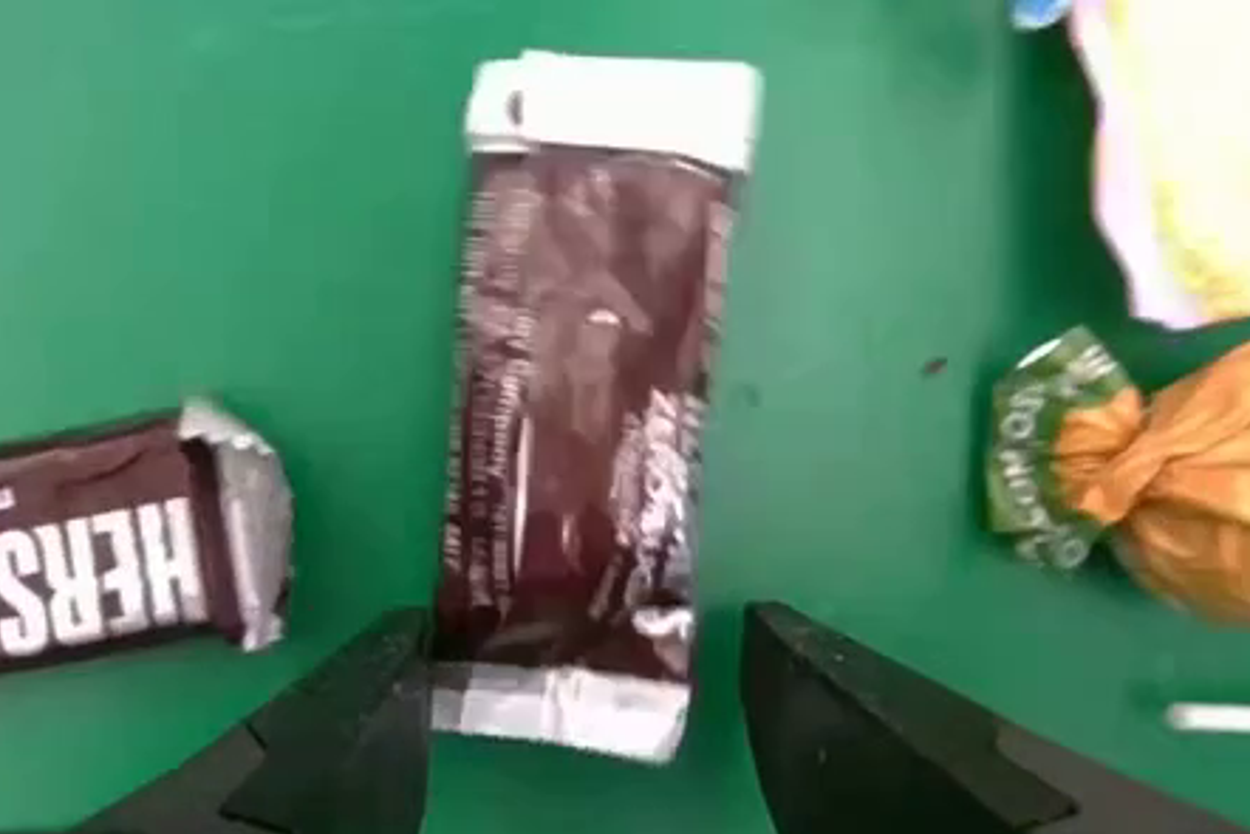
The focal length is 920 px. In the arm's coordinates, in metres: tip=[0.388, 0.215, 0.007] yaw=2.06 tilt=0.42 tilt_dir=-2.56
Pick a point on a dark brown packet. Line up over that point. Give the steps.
Dark brown packet: at (578, 397)
Going straight down, the gripper lands at: (579, 661)
Gap right in the image ≈ 0.000 m
Gap up in the image ≈ 0.030 m
Image right, in the arm's axes = (cos(yaw), sin(yaw)) = (cos(2.06), sin(2.06)) = (-0.470, 0.883)
Image up, in the arm's axes = (-sin(yaw), cos(yaw)) = (-0.883, -0.470)
Move = gap right · image right + gap up · image up = 0.000 · (-0.470, 0.883) + 0.030 · (-0.883, -0.470) = (-0.026, -0.014) m
New position = tip + move = (0.388, 0.215) + (-0.026, -0.014) = (0.362, 0.201) m
Distance to move = √((-0.026)² + (-0.014)²) = 0.030 m
Lined up already (within 0.02 m)? 0.030 ≥ 0.02, so no
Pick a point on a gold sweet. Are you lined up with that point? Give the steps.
Gold sweet: at (1228, 484)
Going straight down, the gripper lands at: (579, 661)
Gap right in the image ≈ 0.066 m
Gap up in the image ≈ 0.019 m
Image right, in the arm's axes = (cos(yaw), sin(yaw)) = (cos(2.06), sin(2.06)) = (-0.470, 0.883)
Image up, in the arm's axes = (-sin(yaw), cos(yaw)) = (-0.883, -0.470)
Move = gap right · image right + gap up · image up = 0.066 · (-0.470, 0.883) + 0.019 · (-0.883, -0.470) = (-0.048, 0.049) m
New position = tip + move = (0.388, 0.215) + (-0.048, 0.049) = (0.340, 0.264) m
Distance to move = √((-0.048)² + 0.049²) = 0.069 m
Lined up (within 0.02 m)? 0.069 ≥ 0.02, so no
